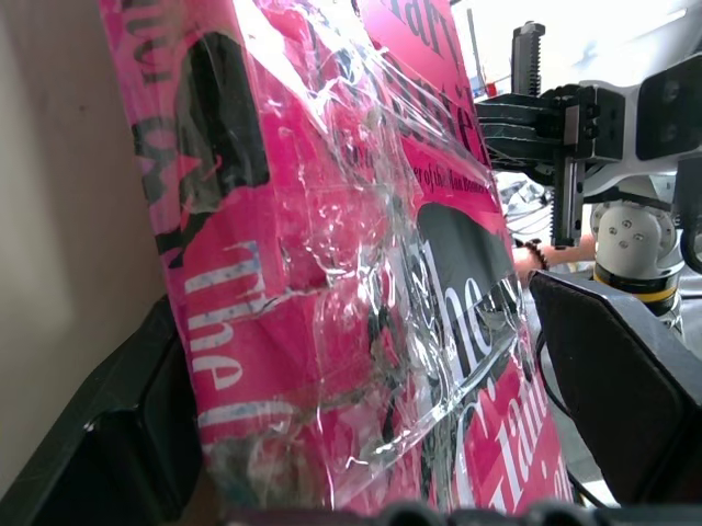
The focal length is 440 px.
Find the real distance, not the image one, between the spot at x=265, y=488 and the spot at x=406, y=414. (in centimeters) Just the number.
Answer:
3.4
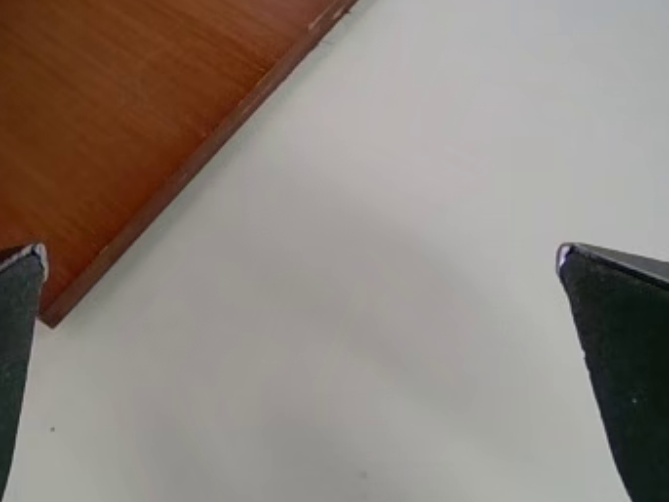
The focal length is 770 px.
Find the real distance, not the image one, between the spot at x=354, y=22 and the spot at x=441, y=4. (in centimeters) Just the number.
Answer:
2.9
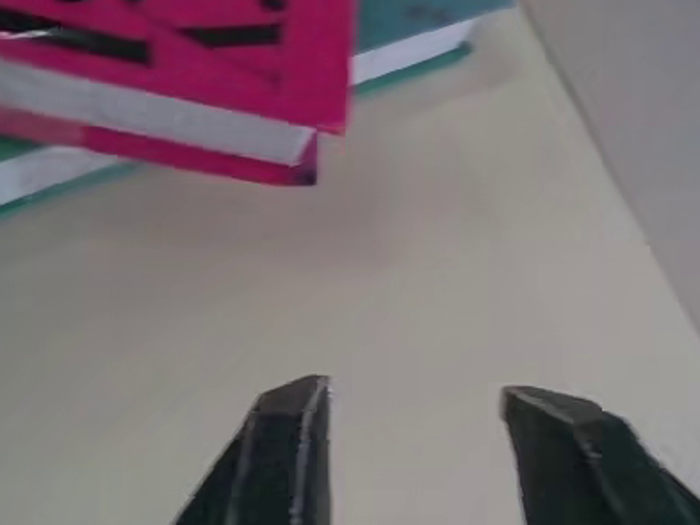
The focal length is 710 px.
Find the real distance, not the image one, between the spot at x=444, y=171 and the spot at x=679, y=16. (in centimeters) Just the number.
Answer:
14.0
